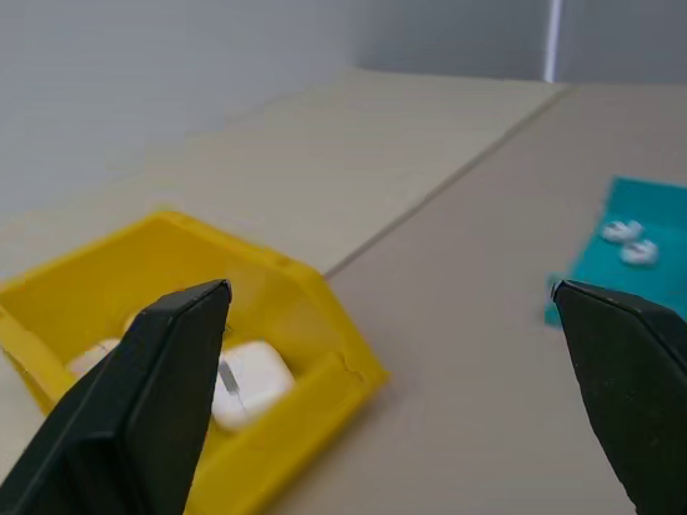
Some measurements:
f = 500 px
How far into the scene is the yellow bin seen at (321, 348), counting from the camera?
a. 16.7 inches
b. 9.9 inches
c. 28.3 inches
b
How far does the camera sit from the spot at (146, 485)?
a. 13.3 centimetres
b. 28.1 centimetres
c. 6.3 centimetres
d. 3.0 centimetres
c
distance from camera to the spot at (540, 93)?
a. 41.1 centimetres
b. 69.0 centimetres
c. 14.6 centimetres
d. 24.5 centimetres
b
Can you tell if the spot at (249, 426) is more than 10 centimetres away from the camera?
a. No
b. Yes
b
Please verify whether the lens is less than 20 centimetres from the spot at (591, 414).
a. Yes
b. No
a
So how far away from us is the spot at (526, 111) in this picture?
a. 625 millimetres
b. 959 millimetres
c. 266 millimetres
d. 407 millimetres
a
